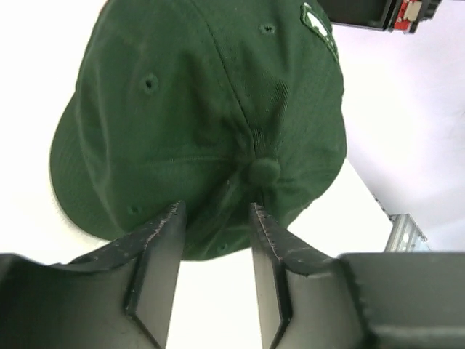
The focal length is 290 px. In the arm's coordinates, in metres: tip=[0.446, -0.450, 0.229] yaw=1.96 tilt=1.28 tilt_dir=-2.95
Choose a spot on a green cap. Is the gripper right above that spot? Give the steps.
Green cap: pixel (204, 105)
Where the gripper would land: (215, 209)
Gap right in the image ≈ -0.022 m
Gap up in the image ≈ 0.041 m
Image right, in the arm's axes = (cos(yaw), sin(yaw)) = (cos(1.96), sin(1.96)) = (-0.379, 0.925)
Image up, in the arm's axes = (-sin(yaw), cos(yaw)) = (-0.925, -0.379)
Move = gap right × image right + gap up × image up = -0.022 × (-0.379, 0.925) + 0.041 × (-0.925, -0.379) = (-0.030, -0.036) m
Target = tip + move = (0.446, -0.450) + (-0.030, -0.036) = (0.416, -0.486) m
Distance to move = √((-0.030)² + (-0.036)²) = 0.047 m
Lined up (within 0.02 m)? 0.047 ≥ 0.02, so no
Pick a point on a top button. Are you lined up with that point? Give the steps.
Top button: pixel (264, 170)
Where the gripper would land: (215, 209)
Gap right in the image ≈ 0.011 m
Gap up in the image ≈ 0.016 m
Image right, in the arm's axes = (cos(yaw), sin(yaw)) = (cos(1.96), sin(1.96)) = (-0.379, 0.925)
Image up, in the arm's axes = (-sin(yaw), cos(yaw)) = (-0.925, -0.379)
Move = gap right × image right + gap up × image up = 0.011 × (-0.379, 0.925) + 0.016 × (-0.925, -0.379) = (-0.019, 0.004) m
Target = tip + move = (0.446, -0.450) + (-0.019, 0.004) = (0.427, -0.446) m
Distance to move = √((-0.019)² + 0.004²) = 0.019 m
Lined up (within 0.02 m)? 0.019 < 0.02, so yes
